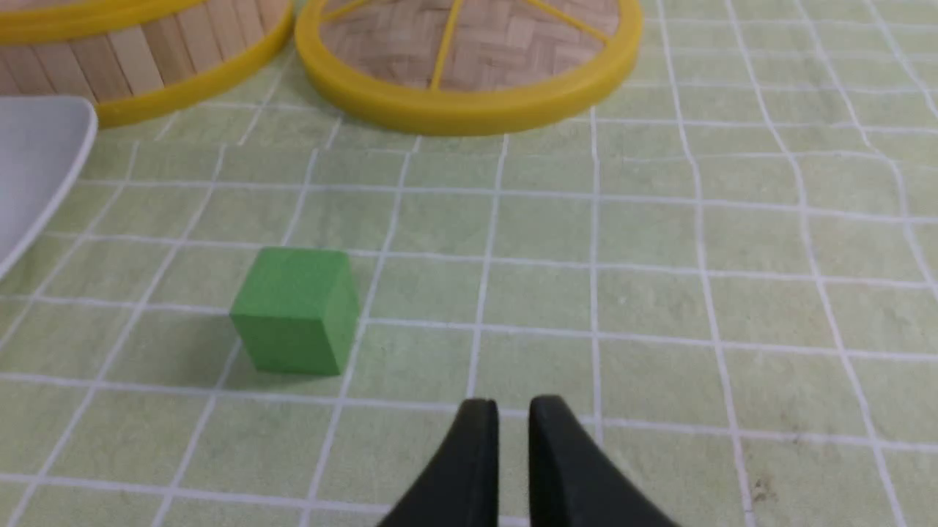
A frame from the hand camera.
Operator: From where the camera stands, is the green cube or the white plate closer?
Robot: the green cube
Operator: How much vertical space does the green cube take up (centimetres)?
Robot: 3.5 cm
